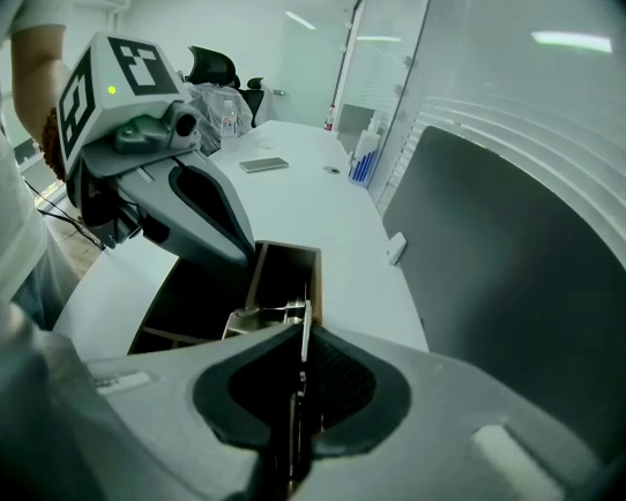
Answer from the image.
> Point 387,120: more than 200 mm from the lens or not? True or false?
True.
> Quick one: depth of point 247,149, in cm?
62.7 cm.
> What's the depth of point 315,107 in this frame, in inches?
74.0 in.
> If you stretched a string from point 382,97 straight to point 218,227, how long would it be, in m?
0.694 m.
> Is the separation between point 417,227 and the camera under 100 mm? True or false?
False.
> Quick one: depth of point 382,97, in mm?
455 mm.
